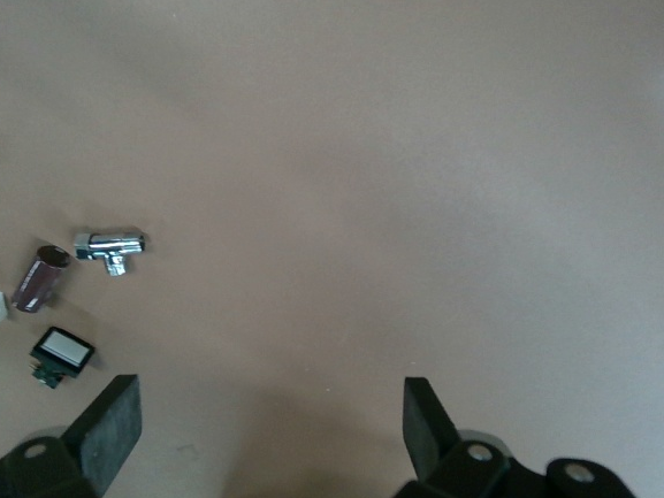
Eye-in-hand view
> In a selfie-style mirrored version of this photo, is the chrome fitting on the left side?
no
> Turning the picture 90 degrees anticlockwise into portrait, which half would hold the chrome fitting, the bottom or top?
bottom
